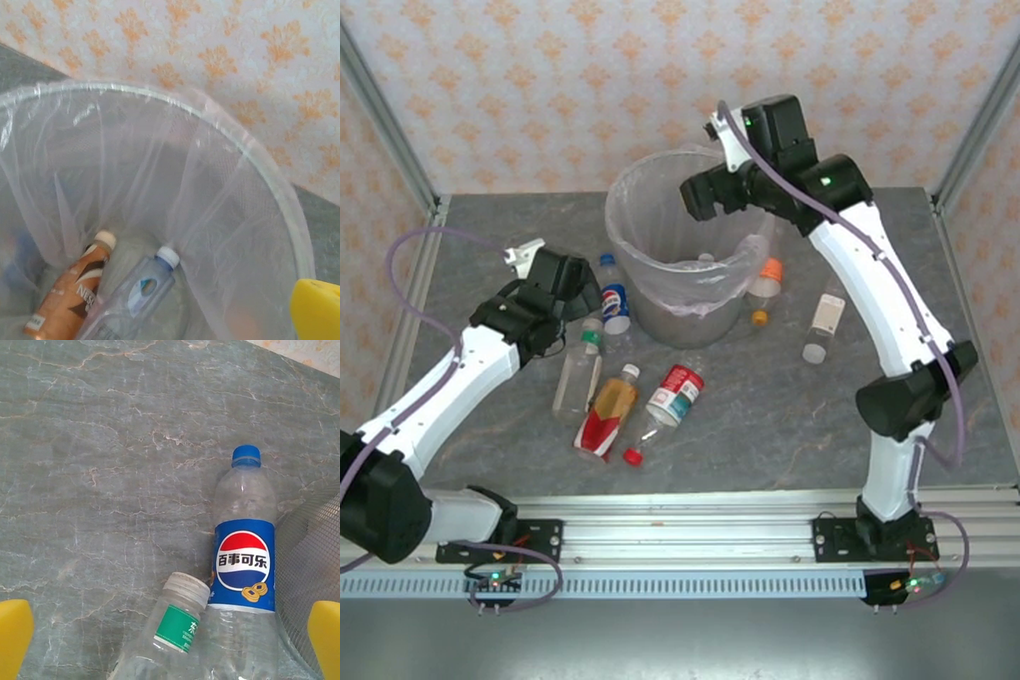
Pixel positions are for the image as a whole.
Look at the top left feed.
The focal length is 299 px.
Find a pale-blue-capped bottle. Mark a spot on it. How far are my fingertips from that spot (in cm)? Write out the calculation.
Where the fingertips would meet: at (143, 292), depth ≈ 9.3 cm
Pale-blue-capped bottle: at (124, 305), depth ≈ 38.5 cm
Forward = object depth - fingertip depth = 38.5 - 9.3 = 29.2 cm
Right of the fingertips ≈ -2.4 cm
Down from the fingertips ≈ 12.7 cm
Total distance = sqrt(forward^2 + right^2 + down^2) = sqrt(29.2^2 + (-2.4)^2 + 12.7^2) = 31.9 cm
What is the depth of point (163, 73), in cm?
48.6
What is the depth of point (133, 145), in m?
0.277
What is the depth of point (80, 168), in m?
0.299
